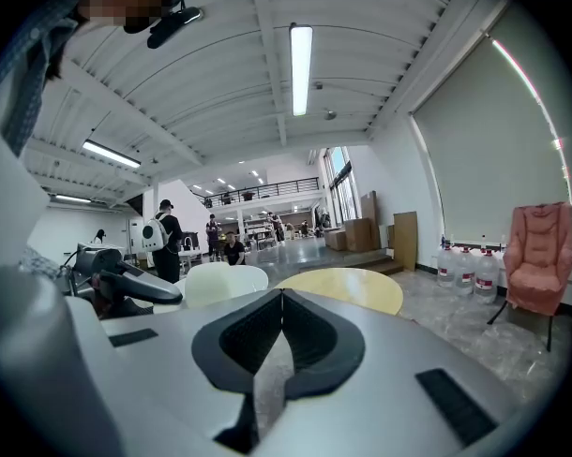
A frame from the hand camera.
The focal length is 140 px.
depth from camera for the table located at <348, 288>
Tell me briefly.
Depth: 57cm.

ok so pixel <411, 241> and pixel <390, 231>, which one is further away from the camera in this shot
Tell me briefly.
Pixel <390, 231>, I'd say.

depth of pixel <384, 191>
Tell me briefly.
Close to 247cm.

I need to know: is pixel <384, 213> over 200cm from the camera?
Yes.

I'd like the distance from the camera to pixel <276, 107>. Tell me briefly.
Maybe 160cm.

